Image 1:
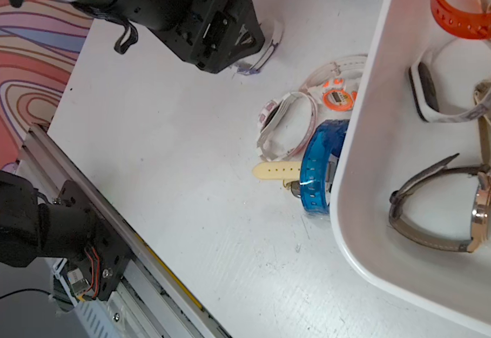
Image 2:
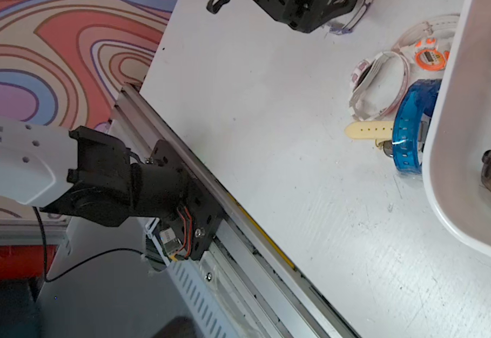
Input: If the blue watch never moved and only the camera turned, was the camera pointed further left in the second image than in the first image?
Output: yes
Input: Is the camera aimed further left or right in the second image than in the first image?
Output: left
